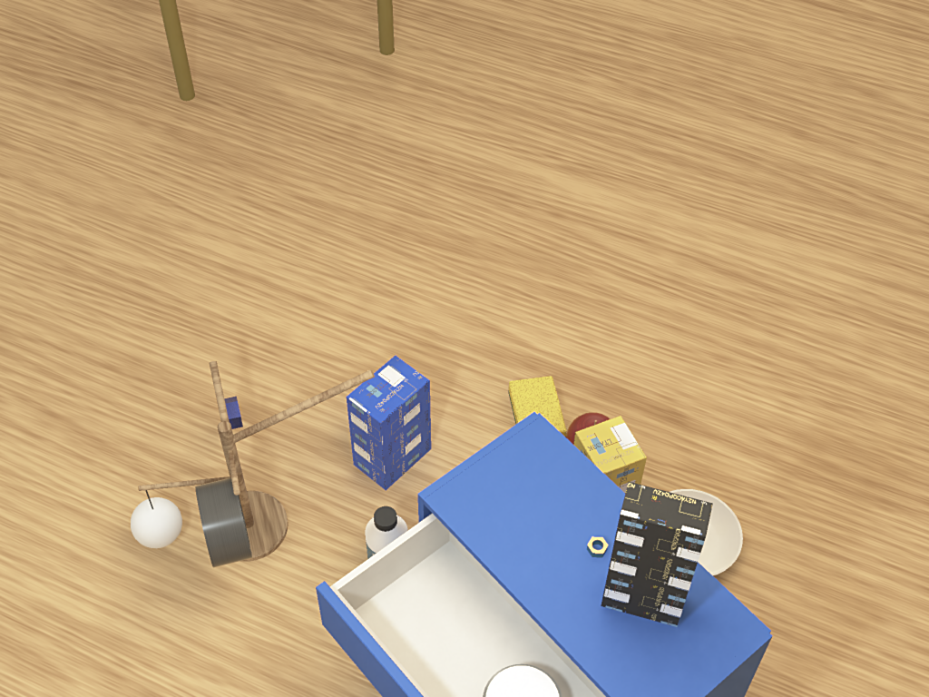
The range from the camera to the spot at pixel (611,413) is 1.87 metres.
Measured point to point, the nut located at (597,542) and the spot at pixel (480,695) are 0.21 metres apart.
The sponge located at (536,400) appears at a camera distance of 1.85 metres.
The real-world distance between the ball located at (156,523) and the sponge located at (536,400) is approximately 0.57 metres.
